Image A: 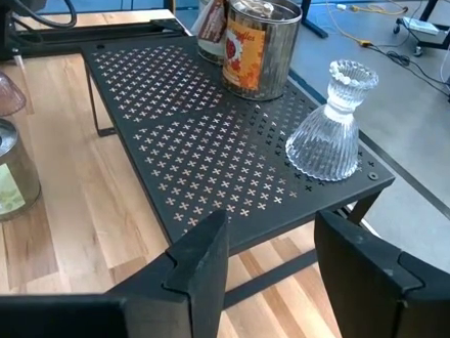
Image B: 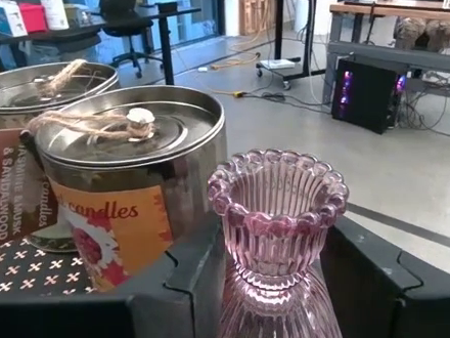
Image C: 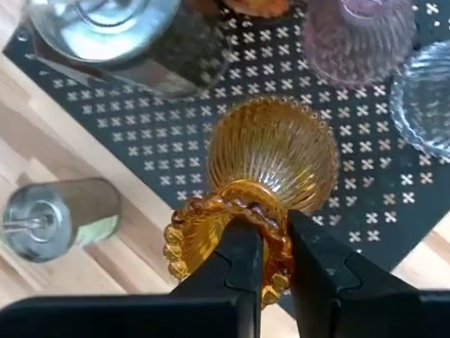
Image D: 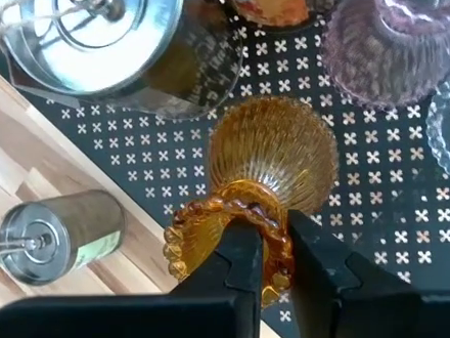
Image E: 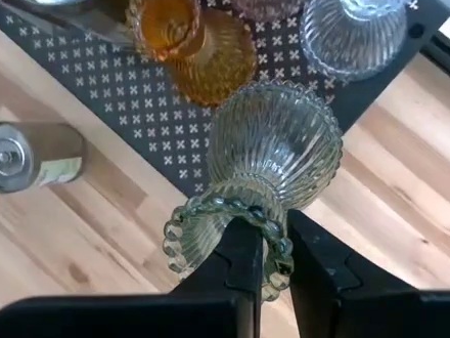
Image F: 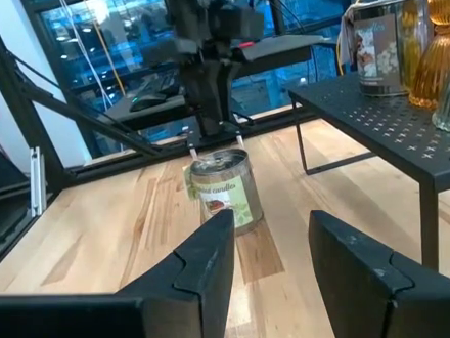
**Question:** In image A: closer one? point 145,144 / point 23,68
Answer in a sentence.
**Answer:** Depth-wise, of point 145,144 and point 23,68, the nearer is point 145,144.

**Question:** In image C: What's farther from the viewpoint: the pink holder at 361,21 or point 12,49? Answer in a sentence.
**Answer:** Of the pink holder at 361,21 and point 12,49, the one sitting further away is point 12,49.

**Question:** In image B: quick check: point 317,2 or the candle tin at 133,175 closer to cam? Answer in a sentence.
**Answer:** Of the two, point 317,2 and the candle tin at 133,175, the one nearest the camera is the candle tin at 133,175.

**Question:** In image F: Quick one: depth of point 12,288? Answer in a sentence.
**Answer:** The photo places point 12,288 at a depth of 448 mm.

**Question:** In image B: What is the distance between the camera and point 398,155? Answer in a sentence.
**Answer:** Measured from the camera, point 398,155 is 2099 mm away.

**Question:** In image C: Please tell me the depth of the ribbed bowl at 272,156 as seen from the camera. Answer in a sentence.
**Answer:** The distance from the camera to the ribbed bowl at 272,156 is 130 mm.

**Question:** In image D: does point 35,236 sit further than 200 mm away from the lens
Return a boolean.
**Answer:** true

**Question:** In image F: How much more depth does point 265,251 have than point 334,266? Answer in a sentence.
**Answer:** Measured from the camera, point 265,251 sits behind point 334,266 by 291 mm.

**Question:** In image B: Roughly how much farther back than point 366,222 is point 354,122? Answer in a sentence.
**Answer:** Measured from the camera, point 354,122 sits behind point 366,222 by 958 mm.

